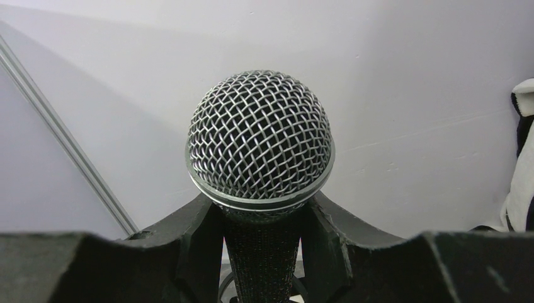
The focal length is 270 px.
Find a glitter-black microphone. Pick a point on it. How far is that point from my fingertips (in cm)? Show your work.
Where the fingertips would meet: at (262, 183), depth ≈ 15.0 cm
Glitter-black microphone: at (260, 153), depth ≈ 7.6 cm
Ahead = object depth − fingertip depth = 7.6 − 15.0 = -7.4 cm
Right of the fingertips ≈ 0.0 cm
Down from the fingertips ≈ -1.7 cm
Distance = √(ahead² + right² + down²) = √((-7.4)² + 0.0² + (-1.7)²) = 7.6 cm
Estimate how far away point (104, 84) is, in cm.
67.5
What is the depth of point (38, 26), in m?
0.662
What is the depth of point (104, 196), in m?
0.861
